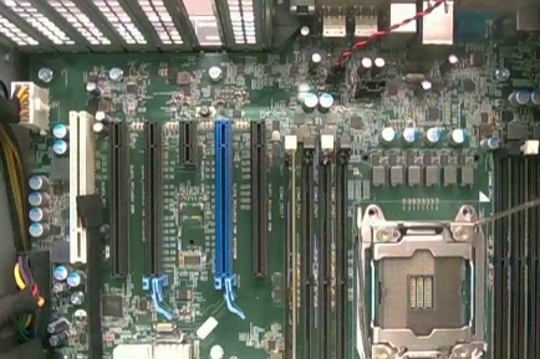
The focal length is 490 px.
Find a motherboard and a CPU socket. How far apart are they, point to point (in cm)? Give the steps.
Motherboard: at (299, 199), depth: about 28.9 cm
CPU socket: at (421, 270), depth: about 28.9 cm
Gap in the image plane: about 8.3 cm
Depth gap = 28.9 - 28.9 = 0.0 cm
Total distance = sqrt(gap in the image plane^2 + depth gap^2) = sqrt(8.3^2 + 0.0^2) = 8.3 cm
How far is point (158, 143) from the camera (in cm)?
28.6
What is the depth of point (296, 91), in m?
0.290
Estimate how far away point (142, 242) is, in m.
0.291
